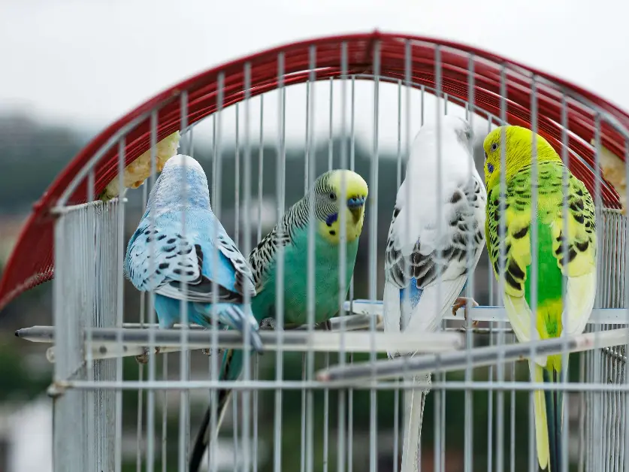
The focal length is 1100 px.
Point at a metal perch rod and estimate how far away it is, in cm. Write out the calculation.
Pixel: (232, 339)
Opposite edges: (19, 336), (461, 339)
Size in the image = √((461 - 19)² + (339 - 336)²) = 442 px
True size ≈ 20.2 cm
Depth = focal length × true size / size in the image = 1100 × 20.2 / 442 = 50.3 cm
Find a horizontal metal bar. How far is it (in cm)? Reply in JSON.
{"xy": [367, 384], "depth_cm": 48.6}
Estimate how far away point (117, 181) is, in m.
0.582
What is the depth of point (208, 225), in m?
0.570
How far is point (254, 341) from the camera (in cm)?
49.4
